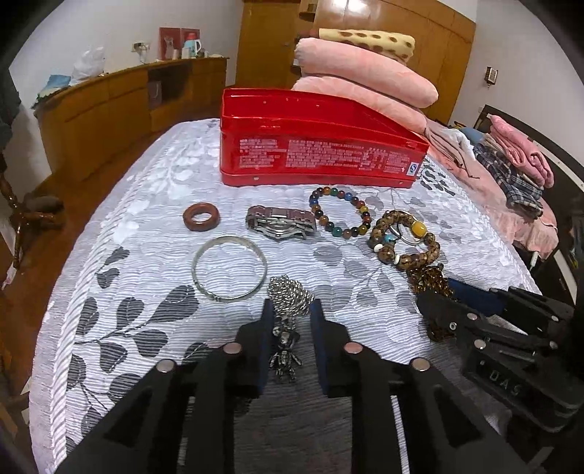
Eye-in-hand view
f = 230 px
how about the open red tin at x=318, y=146, is it farther than 30 centimetres from the camera
nope
Judging from the image, how far is the metal watch at x=280, y=222 from the open red tin at x=318, y=146?
9.0 centimetres
What is the depth value of the metal watch at x=280, y=222?
16.1 centimetres
depth from camera for the bed at x=153, y=204
17.2 centimetres
